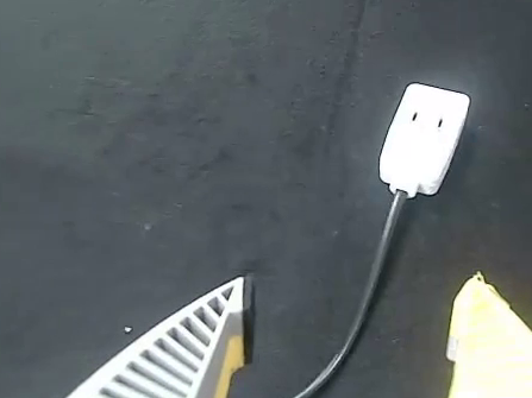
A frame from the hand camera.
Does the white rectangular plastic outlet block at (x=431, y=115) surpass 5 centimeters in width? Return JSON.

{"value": false}

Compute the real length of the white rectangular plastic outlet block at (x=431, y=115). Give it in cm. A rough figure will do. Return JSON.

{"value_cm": 5}

